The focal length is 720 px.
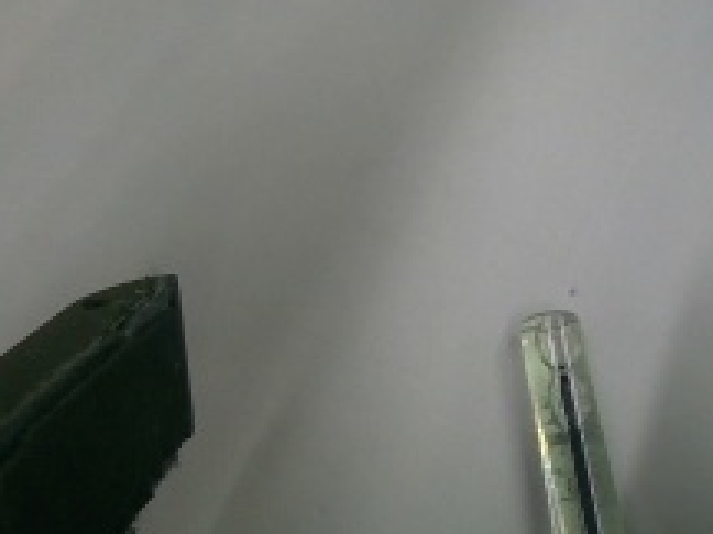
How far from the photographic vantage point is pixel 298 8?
158mm

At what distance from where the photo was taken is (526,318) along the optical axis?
0.125 m

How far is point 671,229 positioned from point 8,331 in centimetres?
12.1

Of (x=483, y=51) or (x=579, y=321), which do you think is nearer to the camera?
(x=579, y=321)

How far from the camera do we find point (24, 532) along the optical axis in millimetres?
65

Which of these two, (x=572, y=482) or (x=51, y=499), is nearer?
(x=51, y=499)

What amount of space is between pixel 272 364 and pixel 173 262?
0.027 metres

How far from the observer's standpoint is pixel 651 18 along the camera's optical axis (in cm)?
15.0

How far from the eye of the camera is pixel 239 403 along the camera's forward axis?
0.406 feet

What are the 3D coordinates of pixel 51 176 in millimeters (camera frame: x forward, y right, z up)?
(145, -57, 17)

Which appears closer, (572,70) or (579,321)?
(579,321)

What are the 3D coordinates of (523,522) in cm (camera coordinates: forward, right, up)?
(11.1, 2.7, -4.1)

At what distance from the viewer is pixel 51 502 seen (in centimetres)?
6.9

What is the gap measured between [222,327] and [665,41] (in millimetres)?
109

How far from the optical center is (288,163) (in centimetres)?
14.2

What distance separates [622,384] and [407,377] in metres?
0.037

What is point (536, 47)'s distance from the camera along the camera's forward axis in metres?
0.149
